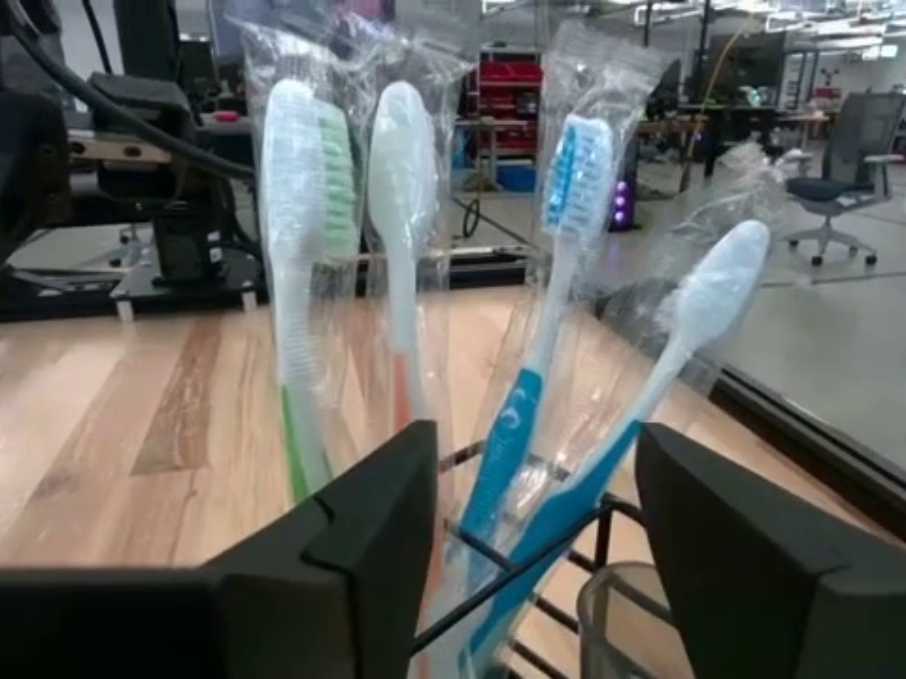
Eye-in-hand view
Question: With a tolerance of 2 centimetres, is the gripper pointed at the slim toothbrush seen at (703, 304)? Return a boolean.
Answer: False

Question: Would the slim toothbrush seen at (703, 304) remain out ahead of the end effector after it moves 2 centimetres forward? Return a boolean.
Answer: True

